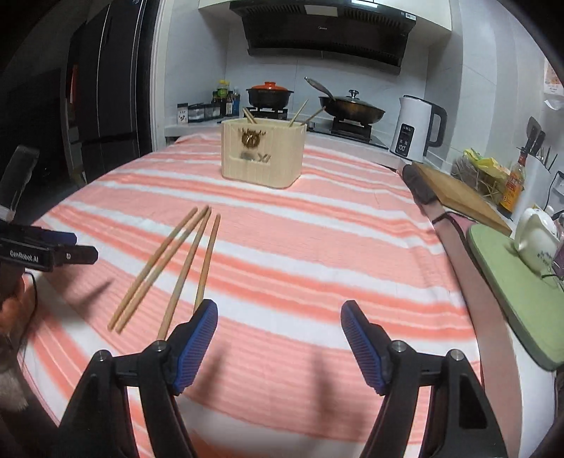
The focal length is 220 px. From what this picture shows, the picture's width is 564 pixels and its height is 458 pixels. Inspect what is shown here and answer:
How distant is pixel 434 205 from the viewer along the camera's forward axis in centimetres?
34.6

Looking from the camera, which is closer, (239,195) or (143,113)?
(239,195)

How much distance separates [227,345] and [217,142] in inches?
29.57

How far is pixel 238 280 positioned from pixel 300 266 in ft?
0.241

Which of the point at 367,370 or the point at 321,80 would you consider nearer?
the point at 367,370

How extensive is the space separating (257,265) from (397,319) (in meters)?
0.168

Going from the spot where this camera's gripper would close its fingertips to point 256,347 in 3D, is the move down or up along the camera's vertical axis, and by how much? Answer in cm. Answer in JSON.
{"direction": "down", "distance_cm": 5.1}

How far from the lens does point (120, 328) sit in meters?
0.154

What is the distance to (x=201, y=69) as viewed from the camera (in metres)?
0.868

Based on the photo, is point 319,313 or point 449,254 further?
point 449,254

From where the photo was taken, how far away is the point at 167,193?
0.378 meters

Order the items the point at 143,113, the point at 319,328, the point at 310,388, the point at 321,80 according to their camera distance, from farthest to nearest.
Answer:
the point at 321,80, the point at 143,113, the point at 319,328, the point at 310,388

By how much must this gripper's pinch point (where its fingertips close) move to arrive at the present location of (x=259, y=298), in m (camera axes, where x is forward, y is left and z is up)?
(0.081, 0.020, -0.018)

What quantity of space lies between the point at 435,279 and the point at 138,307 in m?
0.357

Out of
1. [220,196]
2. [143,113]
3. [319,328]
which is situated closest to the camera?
[319,328]

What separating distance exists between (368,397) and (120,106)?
139.9 centimetres

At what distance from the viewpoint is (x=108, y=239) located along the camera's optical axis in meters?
0.255

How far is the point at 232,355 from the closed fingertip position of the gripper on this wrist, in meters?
0.074

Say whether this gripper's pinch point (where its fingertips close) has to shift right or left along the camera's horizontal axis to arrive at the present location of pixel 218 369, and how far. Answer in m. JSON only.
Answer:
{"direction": "left", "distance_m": 0.049}

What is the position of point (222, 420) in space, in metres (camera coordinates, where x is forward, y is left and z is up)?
(0.112, 0.040, -0.126)

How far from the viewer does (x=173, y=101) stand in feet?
2.639

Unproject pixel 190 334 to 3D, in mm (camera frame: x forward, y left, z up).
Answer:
(81, 37, -39)

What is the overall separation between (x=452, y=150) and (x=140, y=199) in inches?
41.51

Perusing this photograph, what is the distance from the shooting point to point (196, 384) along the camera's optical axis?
133mm

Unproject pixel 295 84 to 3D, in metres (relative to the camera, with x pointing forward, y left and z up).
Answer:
(1.050, -0.105, 0.967)

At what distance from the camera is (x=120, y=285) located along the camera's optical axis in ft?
0.641

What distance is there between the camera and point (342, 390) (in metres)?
0.138
